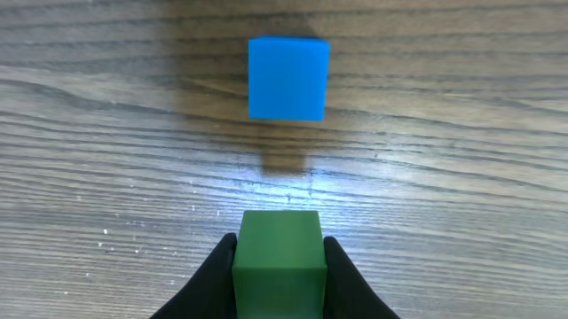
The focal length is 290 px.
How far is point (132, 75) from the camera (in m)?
0.124
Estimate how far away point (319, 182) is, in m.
0.144
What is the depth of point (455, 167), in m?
0.139
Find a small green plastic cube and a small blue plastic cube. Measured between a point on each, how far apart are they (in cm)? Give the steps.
Small green plastic cube: at (279, 244), depth ≈ 8.5 cm
Small blue plastic cube: at (286, 77), depth ≈ 9.7 cm
Difference in the image plane ≈ 5.2 cm
Depth difference = 9.7 − 8.5 = 1.2 cm
Distance = √(difference in the image plane² + depth difference²) = √(5.2² + 1.2²) = 5.3 cm
